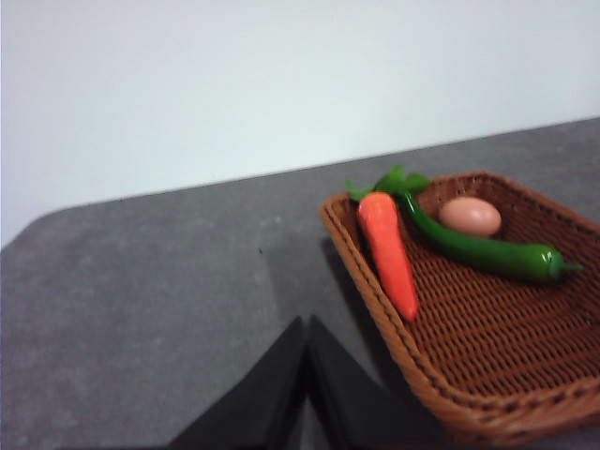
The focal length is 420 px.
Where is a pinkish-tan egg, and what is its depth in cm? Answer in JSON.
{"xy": [472, 216], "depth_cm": 41.4}
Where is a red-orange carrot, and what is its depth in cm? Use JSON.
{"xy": [378, 215], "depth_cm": 39.6}
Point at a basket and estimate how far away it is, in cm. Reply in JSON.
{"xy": [499, 353], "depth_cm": 29.8}
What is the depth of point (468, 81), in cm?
75.9
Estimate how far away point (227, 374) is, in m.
0.328
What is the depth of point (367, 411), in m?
0.074
